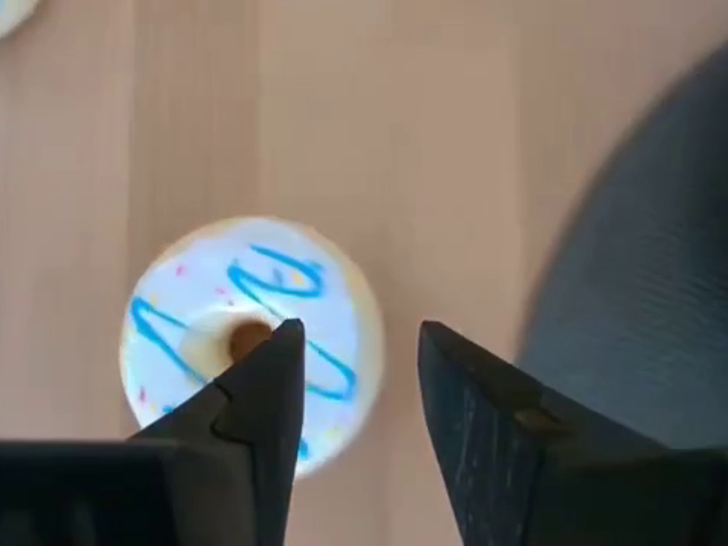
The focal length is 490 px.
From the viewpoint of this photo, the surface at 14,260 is 0.166m away.
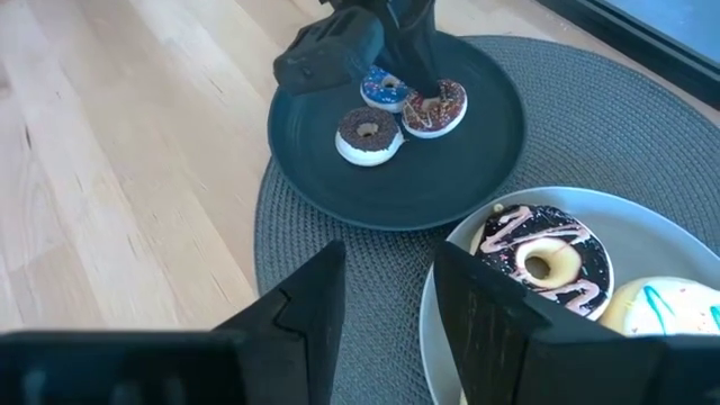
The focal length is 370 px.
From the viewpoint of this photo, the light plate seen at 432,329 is 0.215m away.
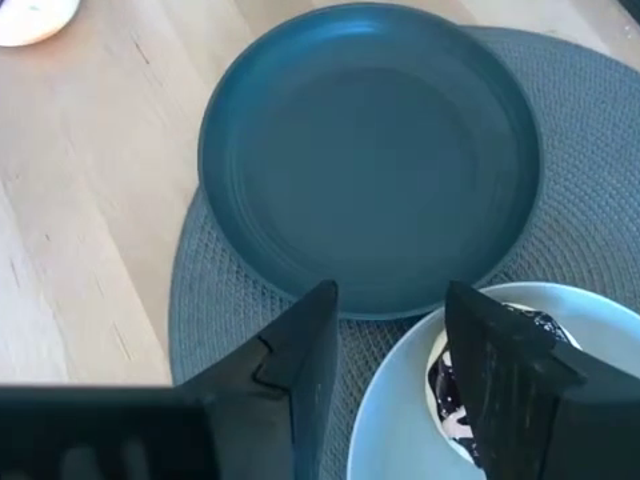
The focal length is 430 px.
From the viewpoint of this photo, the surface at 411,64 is 0.278m away.
